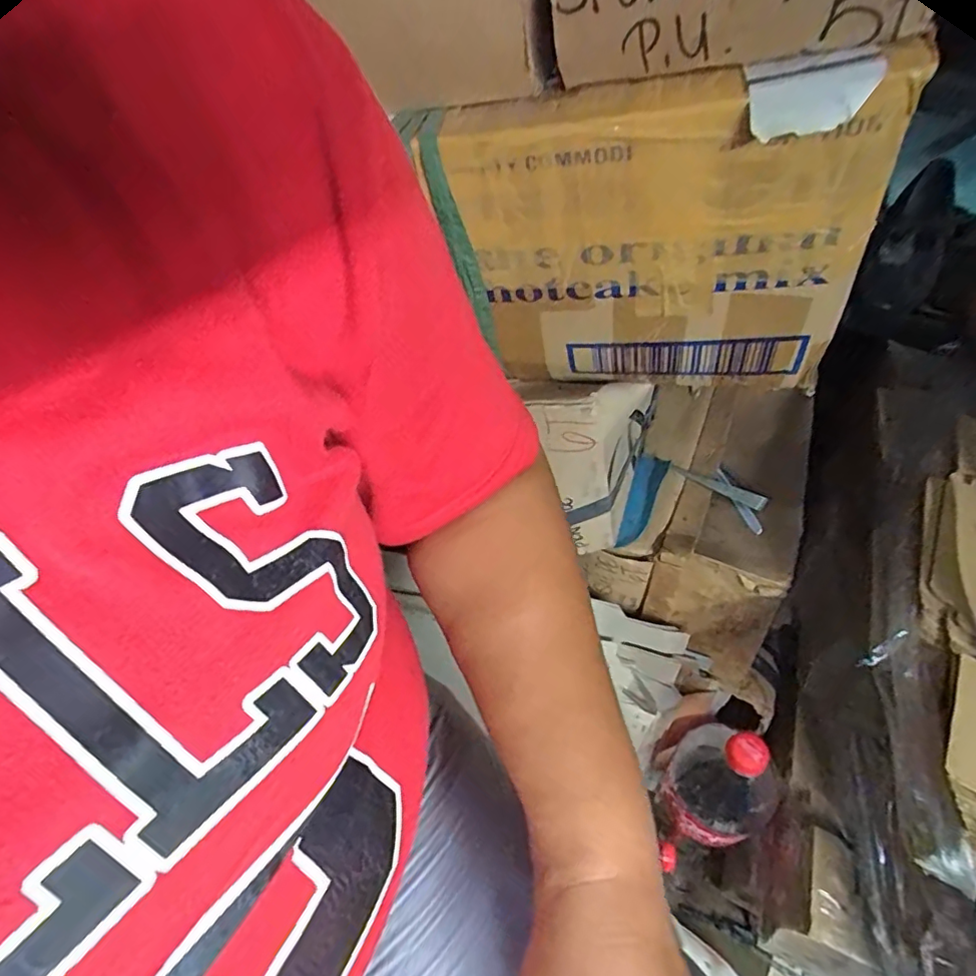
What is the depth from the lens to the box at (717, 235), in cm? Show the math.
Opposite edges: (438, 134), (937, 64)
Actual span across the view ≈ 32.3 cm
Span in the image = √((937 − 438)² + (134 − 64)²) = 504 px
Focal length ≈ 560 px
Depth = focal length × actual span ÷ span in the image = 560 × 32.3 ÷ 504 = 35.9 cm
